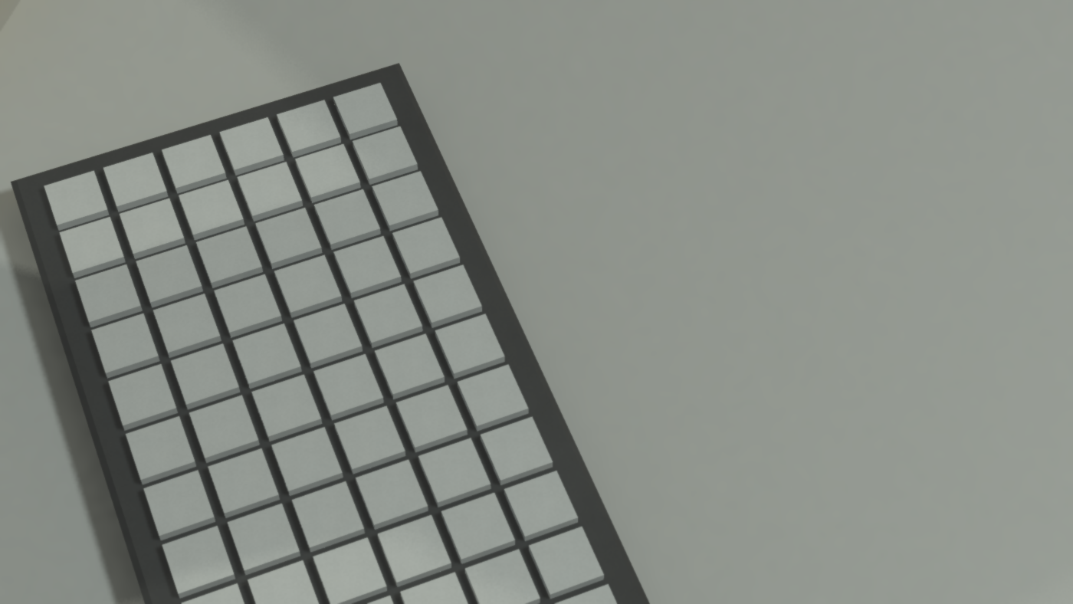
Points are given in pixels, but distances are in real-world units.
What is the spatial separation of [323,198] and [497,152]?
63 millimetres

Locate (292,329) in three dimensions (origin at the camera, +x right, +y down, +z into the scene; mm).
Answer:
(-73, 8, 613)

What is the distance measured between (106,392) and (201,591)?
72 millimetres

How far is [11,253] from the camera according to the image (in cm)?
64.5

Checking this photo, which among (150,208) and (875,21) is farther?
(875,21)

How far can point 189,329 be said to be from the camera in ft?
2.000

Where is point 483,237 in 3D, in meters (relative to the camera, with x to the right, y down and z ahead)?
(-0.017, -0.020, 0.648)

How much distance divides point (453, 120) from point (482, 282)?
7.5 centimetres

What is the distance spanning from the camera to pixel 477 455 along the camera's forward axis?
586mm

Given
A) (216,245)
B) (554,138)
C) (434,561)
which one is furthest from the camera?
(554,138)

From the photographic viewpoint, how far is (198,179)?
63.9cm

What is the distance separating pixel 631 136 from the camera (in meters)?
0.670

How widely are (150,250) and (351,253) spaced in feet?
0.202

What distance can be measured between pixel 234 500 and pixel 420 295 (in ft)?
0.280

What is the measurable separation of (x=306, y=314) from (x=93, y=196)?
0.080 metres

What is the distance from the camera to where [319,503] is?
1.896ft

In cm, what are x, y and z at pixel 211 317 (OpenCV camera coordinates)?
(-9.7, 0.5, 61.2)

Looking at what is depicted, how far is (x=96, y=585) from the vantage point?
583 mm

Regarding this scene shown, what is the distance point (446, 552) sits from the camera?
570 mm

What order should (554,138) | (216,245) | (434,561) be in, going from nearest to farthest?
(434,561), (216,245), (554,138)

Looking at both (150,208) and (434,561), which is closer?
(434,561)

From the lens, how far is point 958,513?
0.595 meters
